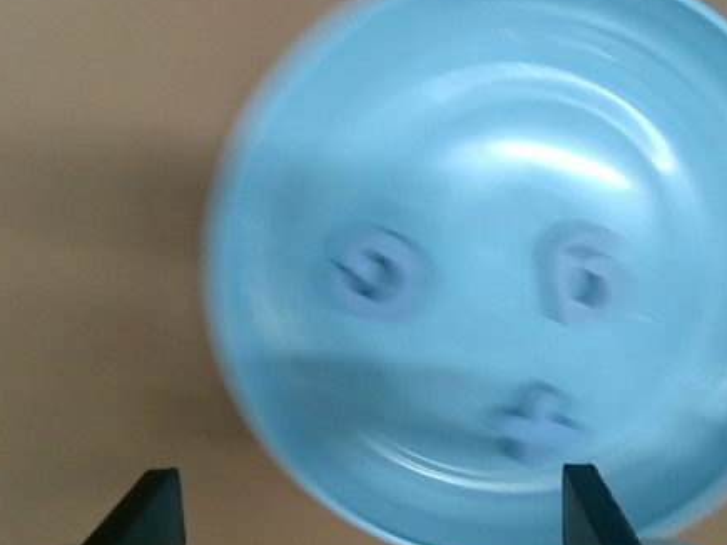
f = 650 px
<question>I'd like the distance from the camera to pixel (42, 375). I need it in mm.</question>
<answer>243 mm</answer>
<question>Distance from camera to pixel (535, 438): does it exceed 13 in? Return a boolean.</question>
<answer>false</answer>
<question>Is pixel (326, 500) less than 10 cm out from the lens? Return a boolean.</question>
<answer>false</answer>
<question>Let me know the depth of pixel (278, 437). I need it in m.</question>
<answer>0.22 m</answer>
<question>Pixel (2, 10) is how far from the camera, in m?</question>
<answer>0.22 m</answer>
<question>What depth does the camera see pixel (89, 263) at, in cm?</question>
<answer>23 cm</answer>
